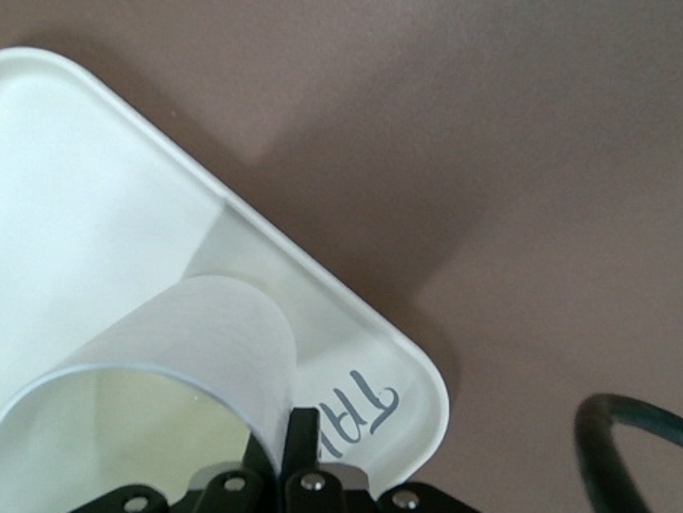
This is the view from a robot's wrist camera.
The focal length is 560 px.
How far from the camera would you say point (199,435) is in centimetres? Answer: About 19 cm
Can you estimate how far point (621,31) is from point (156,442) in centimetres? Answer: About 21 cm
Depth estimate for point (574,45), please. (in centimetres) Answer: About 19 cm
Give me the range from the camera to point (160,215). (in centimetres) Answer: About 21 cm
